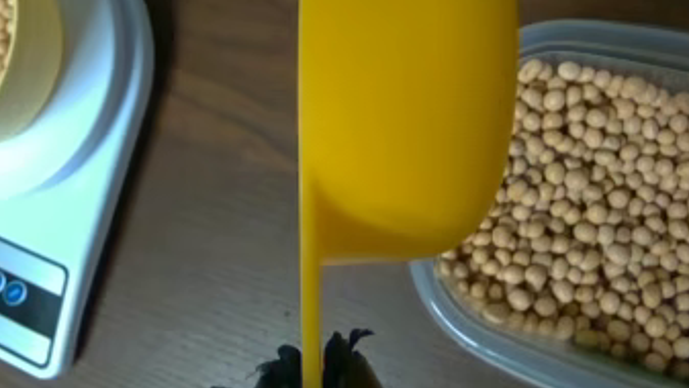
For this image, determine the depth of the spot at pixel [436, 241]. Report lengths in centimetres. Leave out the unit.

9.5

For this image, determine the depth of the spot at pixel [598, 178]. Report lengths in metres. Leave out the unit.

0.238

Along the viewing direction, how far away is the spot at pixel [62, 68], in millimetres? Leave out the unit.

298

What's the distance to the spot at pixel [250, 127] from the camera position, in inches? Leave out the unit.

12.6

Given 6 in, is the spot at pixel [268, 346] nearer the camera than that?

Nope

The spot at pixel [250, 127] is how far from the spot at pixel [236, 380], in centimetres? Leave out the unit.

12.1

